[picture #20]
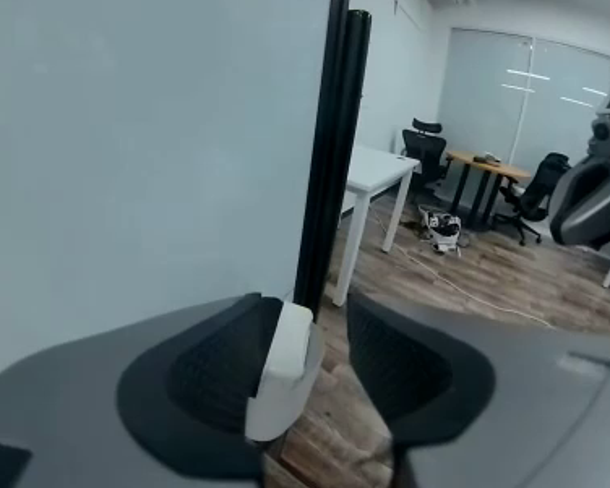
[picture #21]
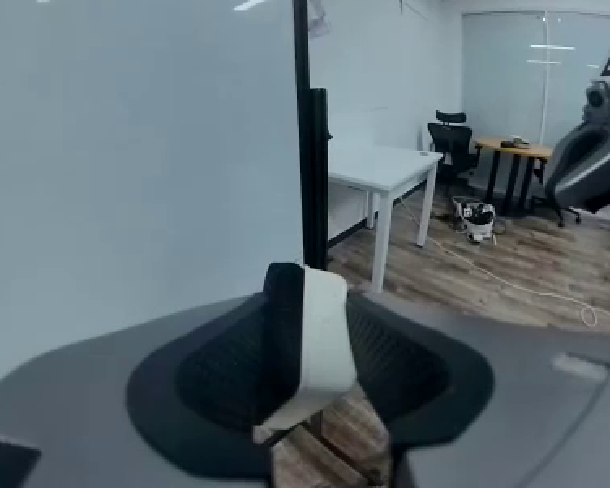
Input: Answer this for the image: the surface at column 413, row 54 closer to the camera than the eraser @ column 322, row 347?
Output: No
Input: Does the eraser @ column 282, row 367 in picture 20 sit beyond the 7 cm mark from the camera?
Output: Yes
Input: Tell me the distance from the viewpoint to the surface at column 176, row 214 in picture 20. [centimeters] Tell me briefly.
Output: I'd say 10.7 cm.
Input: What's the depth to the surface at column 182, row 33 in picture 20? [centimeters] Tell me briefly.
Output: That's 6.5 cm.
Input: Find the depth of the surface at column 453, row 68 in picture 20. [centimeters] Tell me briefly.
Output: About 245.2 cm.
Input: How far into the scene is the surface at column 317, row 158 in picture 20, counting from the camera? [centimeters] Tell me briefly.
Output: That's 17.7 cm.
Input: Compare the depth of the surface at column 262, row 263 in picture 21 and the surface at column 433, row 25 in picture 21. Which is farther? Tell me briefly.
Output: Probably the surface at column 433, row 25 in picture 21.
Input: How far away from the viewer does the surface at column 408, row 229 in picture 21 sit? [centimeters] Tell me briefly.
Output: It's about 224.0 cm away.
